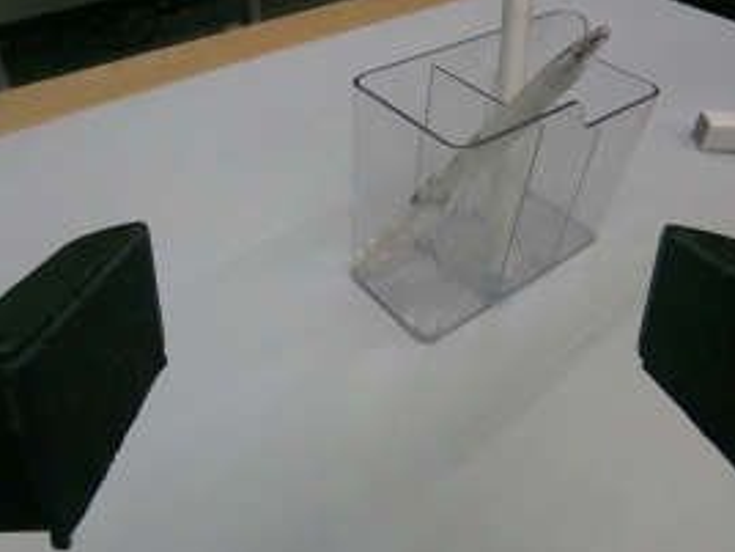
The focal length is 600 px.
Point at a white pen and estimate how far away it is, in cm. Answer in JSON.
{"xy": [429, 207], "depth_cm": 22.0}
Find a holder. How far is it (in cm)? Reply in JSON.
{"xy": [470, 262], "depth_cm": 24.3}
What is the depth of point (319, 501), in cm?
21.5
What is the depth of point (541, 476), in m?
0.224
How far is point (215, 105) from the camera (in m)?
0.410
